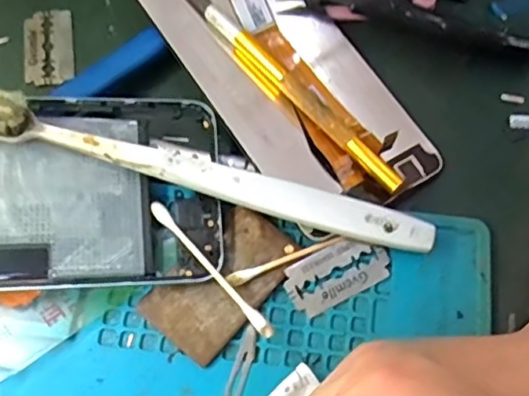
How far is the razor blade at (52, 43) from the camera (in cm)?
27.5
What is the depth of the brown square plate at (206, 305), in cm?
23.5
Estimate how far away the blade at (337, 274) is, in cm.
23.8
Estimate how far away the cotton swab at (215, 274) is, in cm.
23.1
